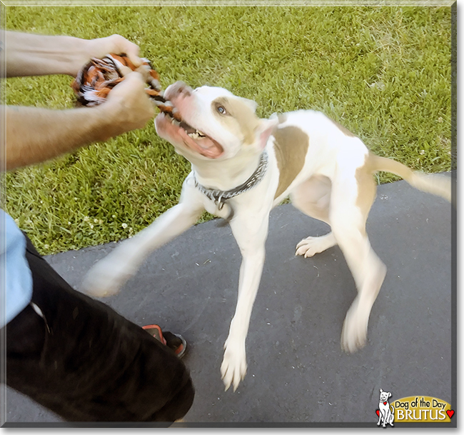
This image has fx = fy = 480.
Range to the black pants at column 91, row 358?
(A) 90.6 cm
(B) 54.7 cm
A

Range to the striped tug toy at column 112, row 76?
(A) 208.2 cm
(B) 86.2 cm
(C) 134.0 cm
B

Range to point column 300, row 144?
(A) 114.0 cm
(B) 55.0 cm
A

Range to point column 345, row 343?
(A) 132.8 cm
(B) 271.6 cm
A

